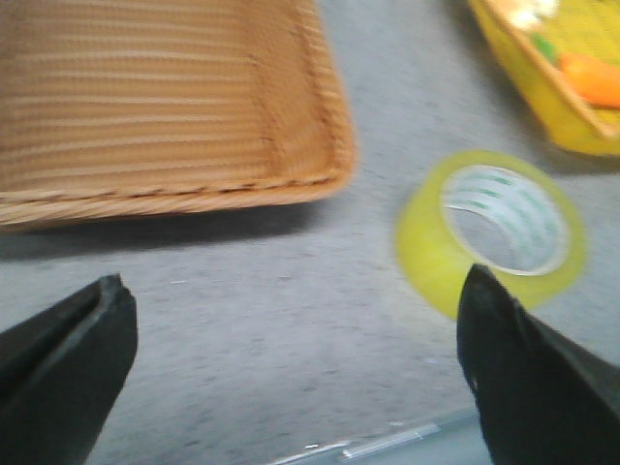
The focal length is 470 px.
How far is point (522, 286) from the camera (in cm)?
26.3
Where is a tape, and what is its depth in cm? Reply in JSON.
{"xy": [494, 186], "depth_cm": 32.4}
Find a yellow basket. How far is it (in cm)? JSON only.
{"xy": [584, 28], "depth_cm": 51.4}
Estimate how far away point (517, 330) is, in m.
0.08
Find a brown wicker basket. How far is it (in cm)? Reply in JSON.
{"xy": [145, 107], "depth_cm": 32.8}
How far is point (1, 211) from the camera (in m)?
0.21
